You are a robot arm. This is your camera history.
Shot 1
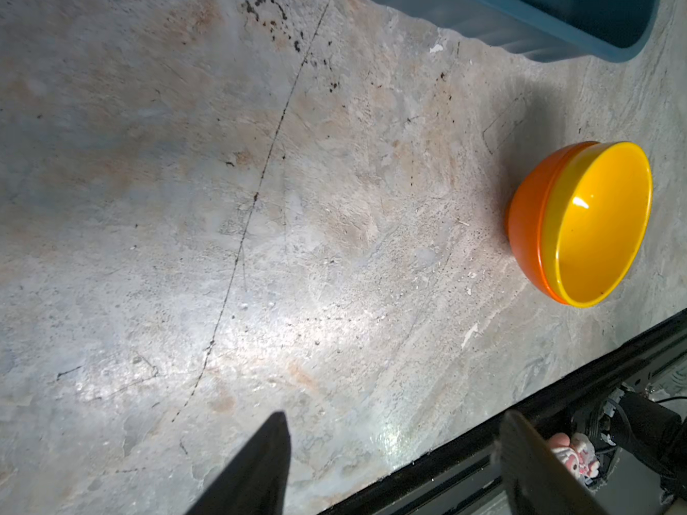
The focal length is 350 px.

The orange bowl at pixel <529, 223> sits 180 mm from the gripper's fingertips.
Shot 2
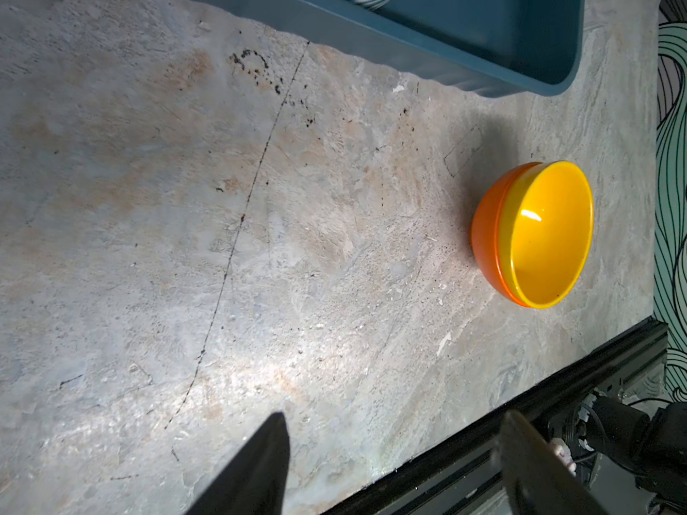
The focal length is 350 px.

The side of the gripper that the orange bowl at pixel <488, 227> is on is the right.
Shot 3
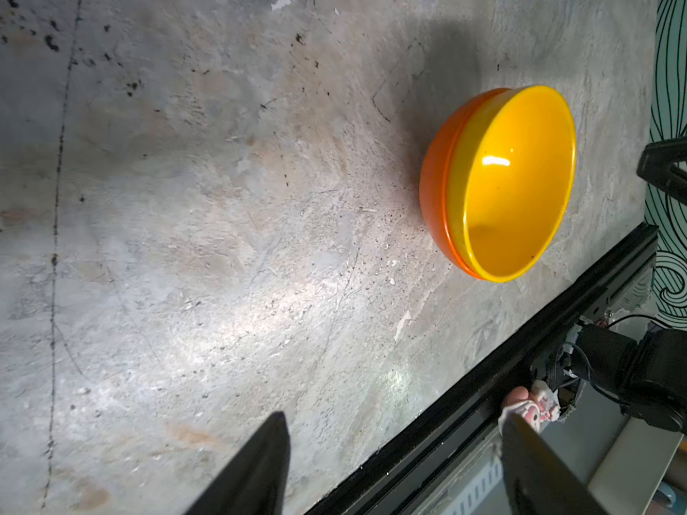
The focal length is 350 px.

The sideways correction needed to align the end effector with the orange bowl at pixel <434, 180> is 25 mm to the right.
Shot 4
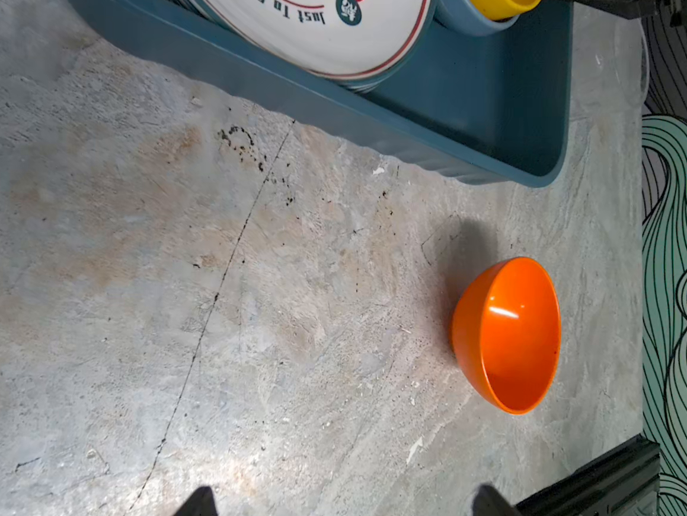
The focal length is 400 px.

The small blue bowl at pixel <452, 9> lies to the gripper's right.
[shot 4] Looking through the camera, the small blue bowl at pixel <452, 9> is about 291 mm away.
